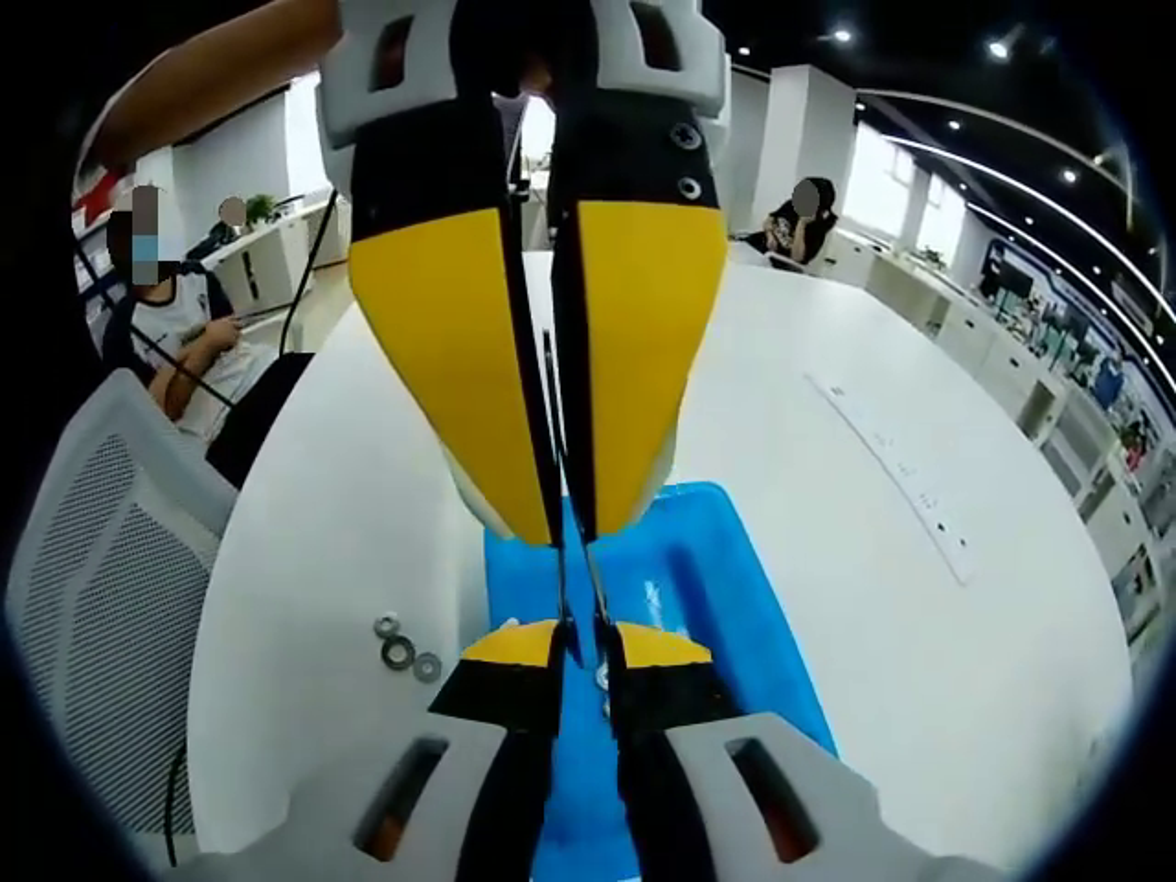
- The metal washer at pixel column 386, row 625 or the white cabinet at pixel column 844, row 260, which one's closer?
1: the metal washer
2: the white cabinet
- 1
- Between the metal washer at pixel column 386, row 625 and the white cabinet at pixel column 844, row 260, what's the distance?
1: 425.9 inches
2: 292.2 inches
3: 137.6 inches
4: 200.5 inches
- 3
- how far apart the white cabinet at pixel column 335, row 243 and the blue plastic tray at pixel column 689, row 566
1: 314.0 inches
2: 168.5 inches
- 2
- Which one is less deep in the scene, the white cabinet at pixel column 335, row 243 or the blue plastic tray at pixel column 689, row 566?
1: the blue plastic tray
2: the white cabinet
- 1
